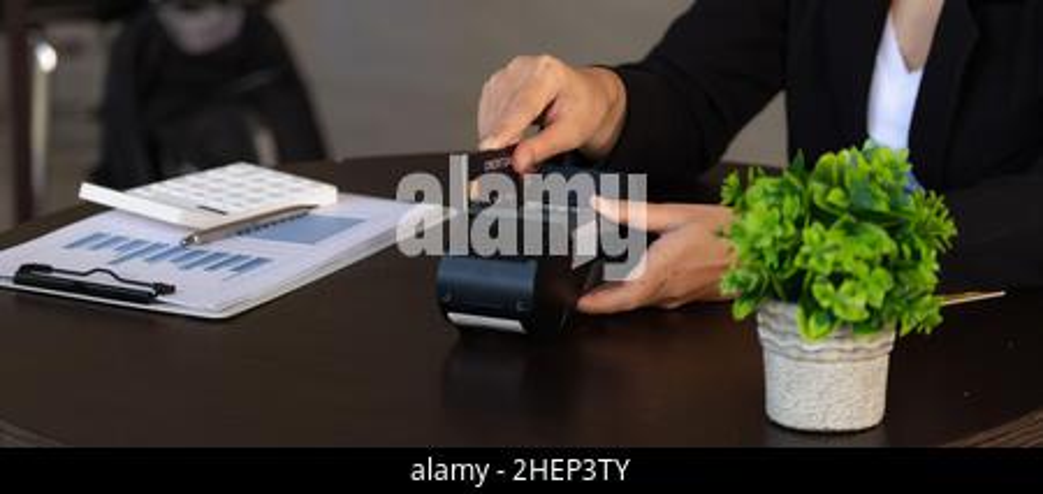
| the white textured flower pot at [821, 374] depth value (metres) | 1.41 |
| true width of the potted plant at [835, 279] (metres) | 0.16 |
| the white calculator at [216, 195] major axis length (metres) | 0.19 |
| the white textured flower pot at [821, 374] measured width (metres) | 0.08 |
